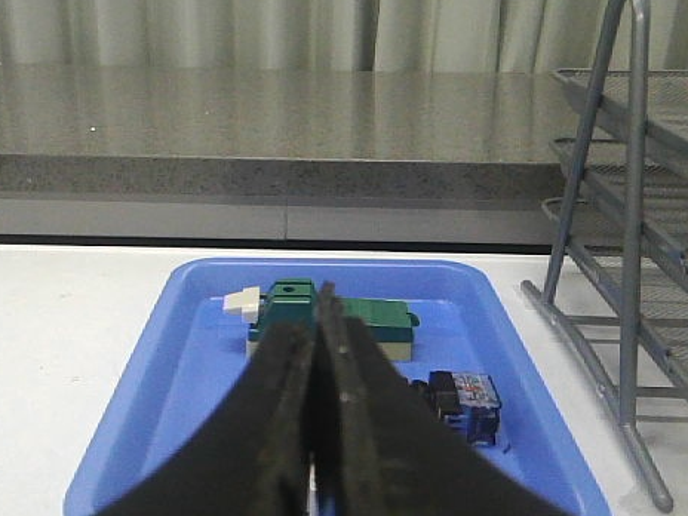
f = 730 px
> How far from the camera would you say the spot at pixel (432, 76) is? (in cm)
123.3
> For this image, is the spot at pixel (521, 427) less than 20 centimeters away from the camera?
No
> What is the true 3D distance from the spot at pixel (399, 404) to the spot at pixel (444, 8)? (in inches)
48.4
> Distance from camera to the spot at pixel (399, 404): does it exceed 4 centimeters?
Yes
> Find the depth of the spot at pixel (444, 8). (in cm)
122.3
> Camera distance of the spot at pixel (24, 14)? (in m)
1.215
